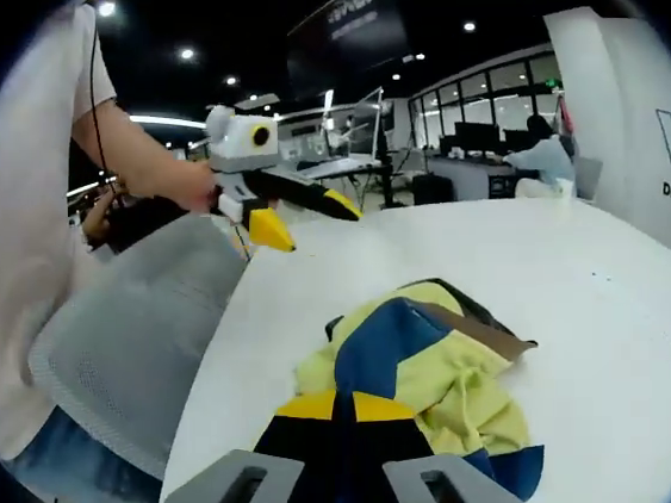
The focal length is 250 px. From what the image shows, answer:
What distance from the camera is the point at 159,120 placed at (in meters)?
3.37

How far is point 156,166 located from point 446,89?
20.097 ft

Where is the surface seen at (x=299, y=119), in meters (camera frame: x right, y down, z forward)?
(-0.895, -3.334, 5.709)

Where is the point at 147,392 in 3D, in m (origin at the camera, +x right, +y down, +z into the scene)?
(-0.191, 0.134, 0.170)

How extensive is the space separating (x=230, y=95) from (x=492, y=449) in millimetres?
5569

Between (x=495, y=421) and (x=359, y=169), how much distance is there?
28.21 inches

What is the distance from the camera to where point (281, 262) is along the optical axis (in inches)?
18.53

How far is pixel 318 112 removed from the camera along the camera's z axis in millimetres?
5704

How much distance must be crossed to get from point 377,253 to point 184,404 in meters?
0.37

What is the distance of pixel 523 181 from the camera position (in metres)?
1.58

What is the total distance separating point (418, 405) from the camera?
0.393ft

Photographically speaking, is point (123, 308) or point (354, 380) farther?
point (123, 308)

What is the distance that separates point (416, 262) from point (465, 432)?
30.5cm

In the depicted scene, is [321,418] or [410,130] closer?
[321,418]

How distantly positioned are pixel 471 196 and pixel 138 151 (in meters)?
2.44

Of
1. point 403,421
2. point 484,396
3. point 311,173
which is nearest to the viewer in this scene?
point 403,421

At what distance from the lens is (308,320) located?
0.29 metres

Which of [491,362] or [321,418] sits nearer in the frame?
[321,418]

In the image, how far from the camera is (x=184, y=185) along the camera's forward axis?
0.884 ft

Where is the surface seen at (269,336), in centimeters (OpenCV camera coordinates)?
(-7.7, 9.9, 27.7)

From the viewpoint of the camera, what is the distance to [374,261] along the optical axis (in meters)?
0.41

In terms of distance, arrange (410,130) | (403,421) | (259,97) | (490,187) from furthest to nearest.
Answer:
(410,130) → (259,97) → (490,187) → (403,421)

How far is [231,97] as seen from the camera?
13.412 feet
